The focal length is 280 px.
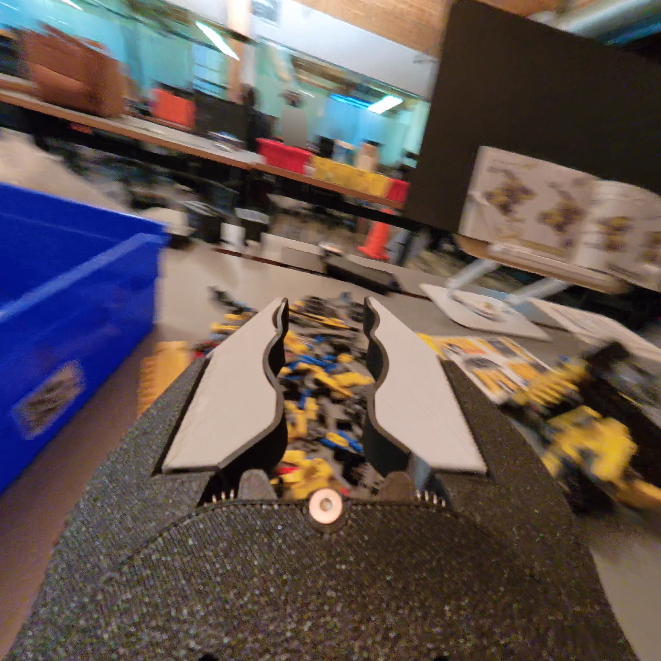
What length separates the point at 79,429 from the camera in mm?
186

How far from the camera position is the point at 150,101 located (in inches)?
153.68

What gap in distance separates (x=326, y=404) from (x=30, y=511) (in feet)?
0.63

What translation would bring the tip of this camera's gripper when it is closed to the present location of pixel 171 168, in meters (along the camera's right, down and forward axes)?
(-0.863, -0.865, 1.350)

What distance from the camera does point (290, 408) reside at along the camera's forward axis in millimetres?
236

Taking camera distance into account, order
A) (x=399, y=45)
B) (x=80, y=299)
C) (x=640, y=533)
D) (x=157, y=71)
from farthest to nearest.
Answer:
1. (x=399, y=45)
2. (x=157, y=71)
3. (x=640, y=533)
4. (x=80, y=299)

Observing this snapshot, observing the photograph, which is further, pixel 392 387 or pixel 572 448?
pixel 572 448

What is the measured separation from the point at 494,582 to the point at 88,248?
1.139 feet

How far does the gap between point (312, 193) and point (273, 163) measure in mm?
271

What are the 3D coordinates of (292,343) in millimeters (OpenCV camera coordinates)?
(-43, 15, 314)

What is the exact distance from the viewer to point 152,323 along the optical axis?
278mm

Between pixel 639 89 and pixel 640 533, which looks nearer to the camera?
pixel 640 533

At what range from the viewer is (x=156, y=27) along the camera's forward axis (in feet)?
13.85

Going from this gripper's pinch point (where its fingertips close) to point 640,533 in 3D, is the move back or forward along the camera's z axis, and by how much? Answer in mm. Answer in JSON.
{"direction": "forward", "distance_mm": 81}

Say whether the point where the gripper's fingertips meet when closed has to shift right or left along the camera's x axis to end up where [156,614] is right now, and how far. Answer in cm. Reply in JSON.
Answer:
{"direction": "left", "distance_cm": 2.5}

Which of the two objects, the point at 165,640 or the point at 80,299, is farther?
the point at 80,299

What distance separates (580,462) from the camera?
0.22m

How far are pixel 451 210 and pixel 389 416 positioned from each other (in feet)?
1.40

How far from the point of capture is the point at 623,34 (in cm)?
283.1

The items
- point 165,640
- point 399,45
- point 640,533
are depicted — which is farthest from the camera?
point 399,45

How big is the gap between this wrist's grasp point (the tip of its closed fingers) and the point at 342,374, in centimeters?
15.7

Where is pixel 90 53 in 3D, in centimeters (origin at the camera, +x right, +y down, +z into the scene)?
(-113.7, -131.0, 131.3)

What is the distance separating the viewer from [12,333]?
0.13 meters

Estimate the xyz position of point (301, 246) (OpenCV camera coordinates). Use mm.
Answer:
(-67, -191, 633)

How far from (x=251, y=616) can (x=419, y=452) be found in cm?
4.3

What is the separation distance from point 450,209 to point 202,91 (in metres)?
2.73

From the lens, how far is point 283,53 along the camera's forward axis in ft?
15.39
